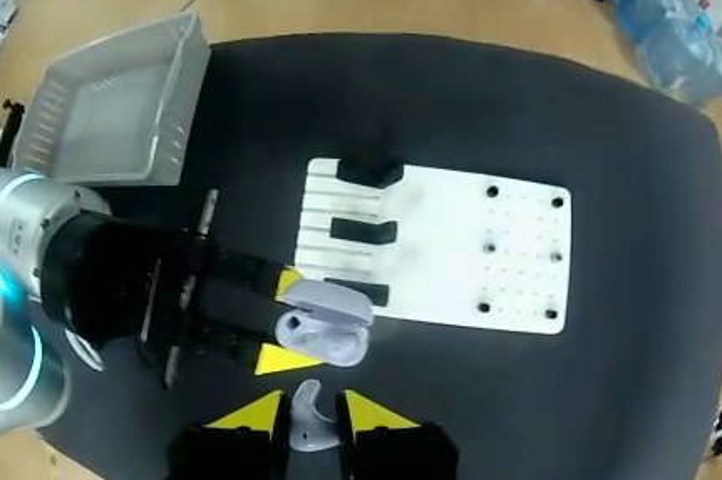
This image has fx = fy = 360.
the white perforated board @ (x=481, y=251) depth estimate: 338mm.
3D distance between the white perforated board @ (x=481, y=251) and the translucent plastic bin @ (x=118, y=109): 552mm.
